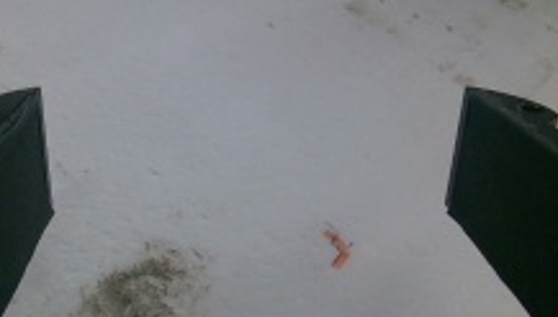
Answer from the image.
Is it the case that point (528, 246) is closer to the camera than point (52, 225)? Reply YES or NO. YES
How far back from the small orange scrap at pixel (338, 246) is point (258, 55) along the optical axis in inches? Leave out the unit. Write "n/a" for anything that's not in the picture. 1.7
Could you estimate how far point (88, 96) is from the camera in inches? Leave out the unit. 6.7
